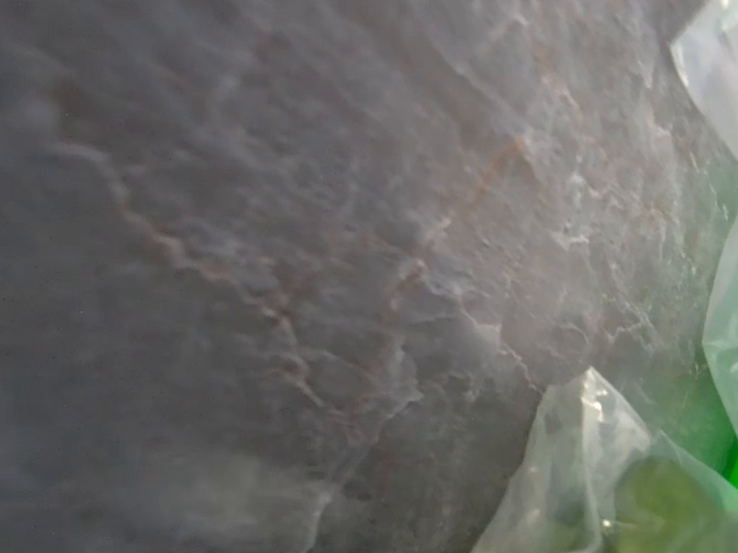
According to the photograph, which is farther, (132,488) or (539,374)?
(539,374)

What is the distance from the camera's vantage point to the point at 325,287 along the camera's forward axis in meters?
0.078

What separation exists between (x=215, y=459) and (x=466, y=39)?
75 mm

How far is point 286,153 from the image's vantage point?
0.071 m

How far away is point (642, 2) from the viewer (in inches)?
4.25

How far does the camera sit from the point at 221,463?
0.247 feet

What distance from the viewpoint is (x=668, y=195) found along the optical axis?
0.138 m

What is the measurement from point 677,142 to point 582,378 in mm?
77

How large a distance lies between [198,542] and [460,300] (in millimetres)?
58

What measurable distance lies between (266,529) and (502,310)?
0.061 meters

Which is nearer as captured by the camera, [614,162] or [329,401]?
[329,401]

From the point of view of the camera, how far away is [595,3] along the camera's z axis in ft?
0.323

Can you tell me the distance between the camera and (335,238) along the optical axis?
77 millimetres

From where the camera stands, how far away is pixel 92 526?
6.8 centimetres

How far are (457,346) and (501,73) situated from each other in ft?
0.168

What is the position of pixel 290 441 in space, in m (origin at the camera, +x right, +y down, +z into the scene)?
(-0.012, 0.026, 0.081)

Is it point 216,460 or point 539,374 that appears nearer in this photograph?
point 216,460

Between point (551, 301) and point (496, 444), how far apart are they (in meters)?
0.038

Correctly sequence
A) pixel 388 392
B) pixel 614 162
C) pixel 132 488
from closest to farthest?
pixel 132 488, pixel 388 392, pixel 614 162

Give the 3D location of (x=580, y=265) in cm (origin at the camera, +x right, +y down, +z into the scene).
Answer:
(5.7, -0.3, 11.8)

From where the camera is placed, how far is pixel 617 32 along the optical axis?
0.105 meters

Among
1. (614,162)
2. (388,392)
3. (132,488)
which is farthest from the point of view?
(614,162)

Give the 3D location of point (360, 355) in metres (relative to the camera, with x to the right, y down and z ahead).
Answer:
(-0.001, 0.013, 0.085)
